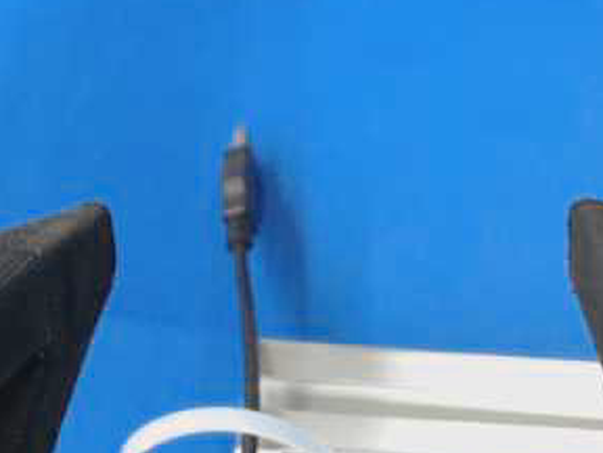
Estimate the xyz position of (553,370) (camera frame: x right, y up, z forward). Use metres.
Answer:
(0.058, -0.033, 0.313)

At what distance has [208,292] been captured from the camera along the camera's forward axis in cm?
35.7

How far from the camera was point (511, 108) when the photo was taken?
1.318 ft

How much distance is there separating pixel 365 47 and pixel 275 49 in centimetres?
2.8

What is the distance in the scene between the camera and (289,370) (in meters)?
0.311

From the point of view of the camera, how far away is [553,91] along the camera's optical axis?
0.407 metres

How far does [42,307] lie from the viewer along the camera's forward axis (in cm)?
13.2

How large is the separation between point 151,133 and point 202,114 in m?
0.016

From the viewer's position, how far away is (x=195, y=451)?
0.329m

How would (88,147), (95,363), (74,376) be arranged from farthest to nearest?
(88,147) > (95,363) > (74,376)

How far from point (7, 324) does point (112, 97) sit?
0.277 m

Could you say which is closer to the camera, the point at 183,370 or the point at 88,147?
the point at 183,370

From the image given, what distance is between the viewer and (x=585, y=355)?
35.2 cm

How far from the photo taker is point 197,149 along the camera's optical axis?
38.5cm

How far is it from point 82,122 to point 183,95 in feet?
0.099

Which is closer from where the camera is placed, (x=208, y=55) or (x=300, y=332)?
(x=300, y=332)

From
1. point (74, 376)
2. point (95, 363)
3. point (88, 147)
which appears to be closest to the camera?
point (74, 376)

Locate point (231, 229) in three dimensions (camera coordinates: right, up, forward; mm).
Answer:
(-18, -1, 344)

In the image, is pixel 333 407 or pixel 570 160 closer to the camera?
pixel 333 407

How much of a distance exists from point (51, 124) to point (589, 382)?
0.169 metres

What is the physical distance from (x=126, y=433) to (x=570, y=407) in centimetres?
10.6

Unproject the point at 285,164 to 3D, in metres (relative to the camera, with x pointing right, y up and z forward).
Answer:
(-0.004, 0.017, 0.384)

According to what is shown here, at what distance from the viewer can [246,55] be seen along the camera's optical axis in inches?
16.06
